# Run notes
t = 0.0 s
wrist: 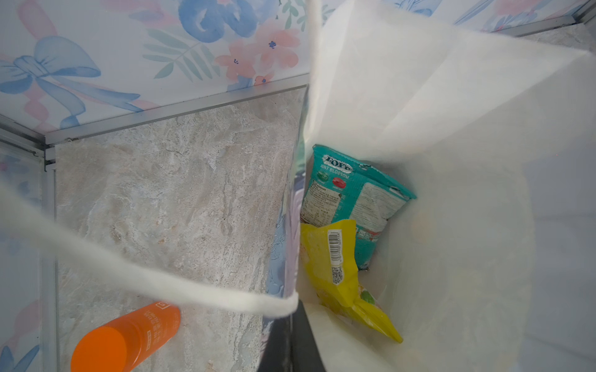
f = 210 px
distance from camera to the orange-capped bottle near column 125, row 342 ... 20.1 cm
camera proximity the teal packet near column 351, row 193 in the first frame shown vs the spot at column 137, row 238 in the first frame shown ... the teal packet near column 351, row 193 in the first frame shown
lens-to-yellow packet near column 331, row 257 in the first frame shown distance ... 20.8 cm
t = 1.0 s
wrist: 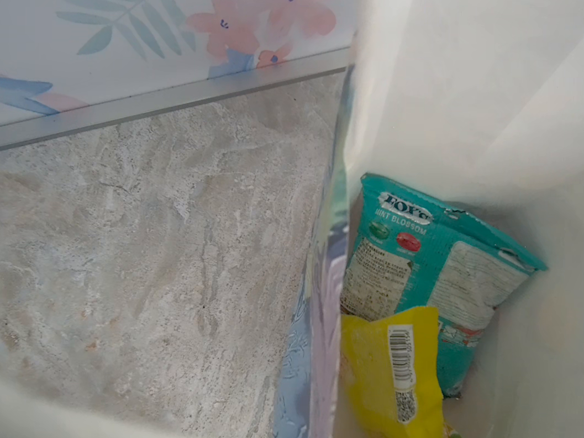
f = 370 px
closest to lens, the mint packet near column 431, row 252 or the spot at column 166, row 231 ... the mint packet near column 431, row 252
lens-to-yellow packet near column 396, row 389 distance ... 19.2 cm
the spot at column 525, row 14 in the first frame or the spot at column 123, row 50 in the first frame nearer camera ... the spot at column 123, row 50 in the first frame
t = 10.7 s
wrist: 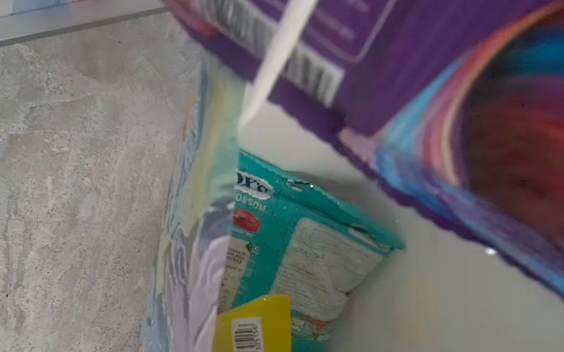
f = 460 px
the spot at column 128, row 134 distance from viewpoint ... 36.1 cm
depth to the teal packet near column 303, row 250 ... 27.6 cm
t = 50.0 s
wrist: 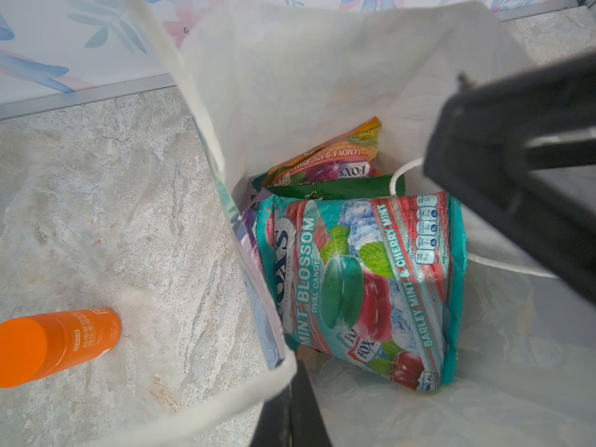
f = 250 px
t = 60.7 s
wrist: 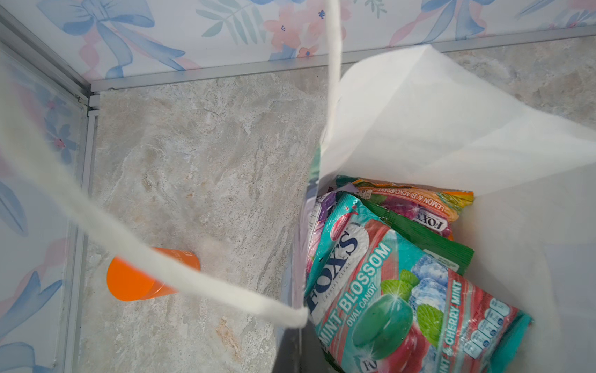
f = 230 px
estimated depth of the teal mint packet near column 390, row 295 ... 17.5 cm
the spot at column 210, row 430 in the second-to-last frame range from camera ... 29.2 cm
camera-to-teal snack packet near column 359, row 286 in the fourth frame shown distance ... 17.2 cm
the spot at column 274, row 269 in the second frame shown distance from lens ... 34.5 cm
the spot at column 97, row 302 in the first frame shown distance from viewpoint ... 30.3 cm
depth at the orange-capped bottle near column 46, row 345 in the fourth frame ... 20.1 cm
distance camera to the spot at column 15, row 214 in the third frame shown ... 31.5 cm
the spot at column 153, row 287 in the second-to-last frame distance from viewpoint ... 31.9 cm
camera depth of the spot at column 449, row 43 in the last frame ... 46.5 cm
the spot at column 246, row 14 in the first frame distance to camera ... 29.6 cm
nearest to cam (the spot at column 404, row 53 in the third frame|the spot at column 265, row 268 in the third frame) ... the spot at column 404, row 53 in the third frame
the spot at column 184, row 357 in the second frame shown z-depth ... 32.5 cm
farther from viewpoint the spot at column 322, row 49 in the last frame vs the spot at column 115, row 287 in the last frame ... the spot at column 322, row 49 in the last frame
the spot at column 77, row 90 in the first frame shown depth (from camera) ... 32.4 cm
